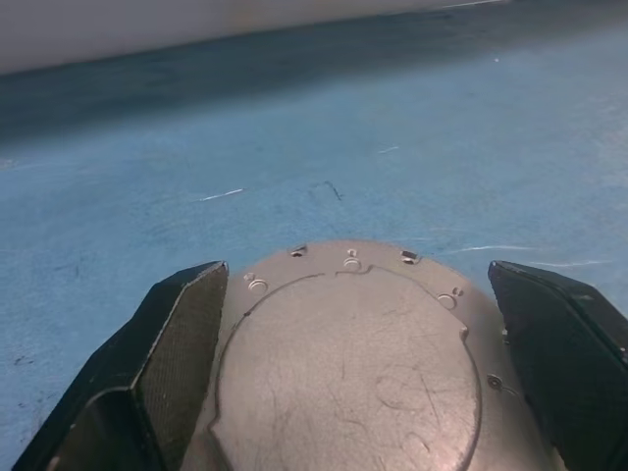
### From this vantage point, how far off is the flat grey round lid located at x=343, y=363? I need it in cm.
8.8 cm or so.

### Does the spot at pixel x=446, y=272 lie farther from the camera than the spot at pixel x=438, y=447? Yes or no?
Yes.

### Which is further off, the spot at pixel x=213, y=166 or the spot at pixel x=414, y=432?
It would be the spot at pixel x=213, y=166.

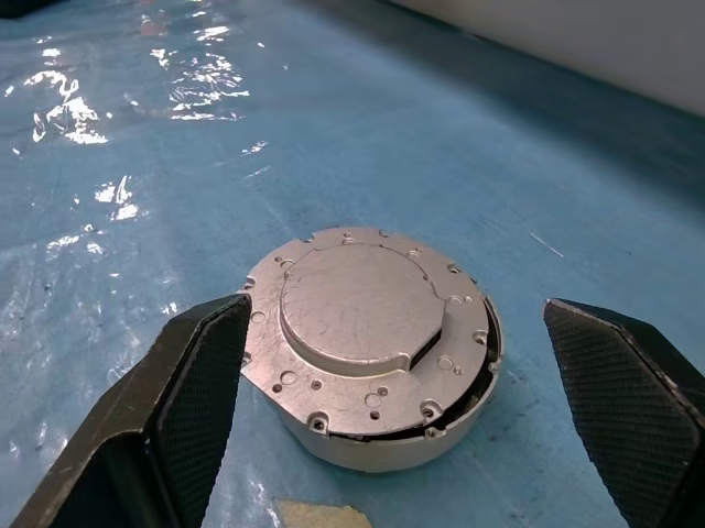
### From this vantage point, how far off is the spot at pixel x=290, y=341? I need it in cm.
14.6 cm or so.

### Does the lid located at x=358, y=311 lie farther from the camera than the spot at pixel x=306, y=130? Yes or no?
No.

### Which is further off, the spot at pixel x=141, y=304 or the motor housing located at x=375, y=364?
It would be the spot at pixel x=141, y=304.

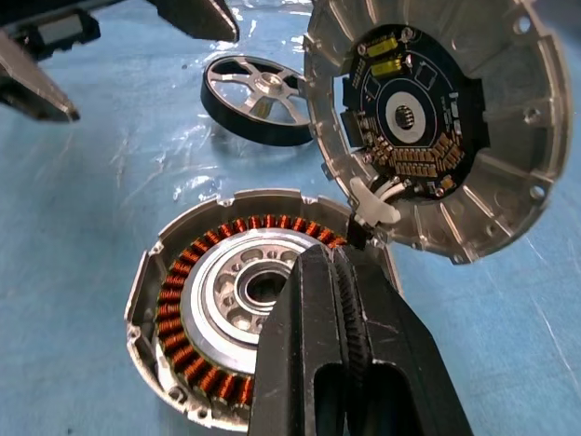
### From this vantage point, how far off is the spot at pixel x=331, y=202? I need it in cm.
15.4 cm or so.

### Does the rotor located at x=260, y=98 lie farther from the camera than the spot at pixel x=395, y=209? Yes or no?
Yes.

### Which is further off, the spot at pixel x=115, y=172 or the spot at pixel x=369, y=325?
It would be the spot at pixel x=115, y=172.

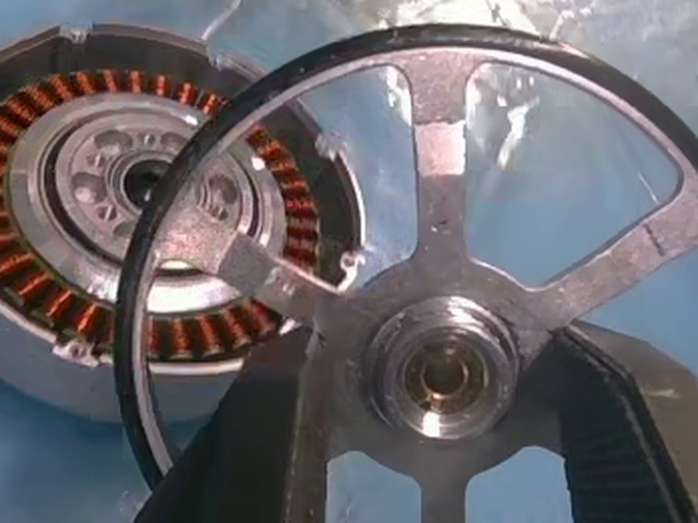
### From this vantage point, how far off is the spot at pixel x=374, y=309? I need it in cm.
9.5 cm or so.

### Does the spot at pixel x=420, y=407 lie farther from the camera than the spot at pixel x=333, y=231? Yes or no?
No.

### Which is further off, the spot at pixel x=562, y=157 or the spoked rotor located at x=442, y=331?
It would be the spot at pixel x=562, y=157.

